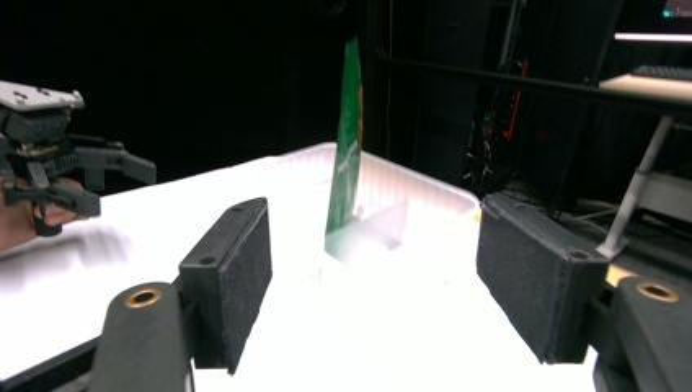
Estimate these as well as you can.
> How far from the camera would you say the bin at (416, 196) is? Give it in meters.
0.407m.
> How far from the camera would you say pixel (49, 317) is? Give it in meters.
0.325m.
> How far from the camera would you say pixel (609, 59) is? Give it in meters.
1.304m.
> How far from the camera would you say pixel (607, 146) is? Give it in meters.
1.773m.
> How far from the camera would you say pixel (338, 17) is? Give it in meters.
1.484m.
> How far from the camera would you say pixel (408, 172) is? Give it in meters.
0.408m.
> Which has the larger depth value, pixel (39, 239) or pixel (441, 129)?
Pixel (441, 129).
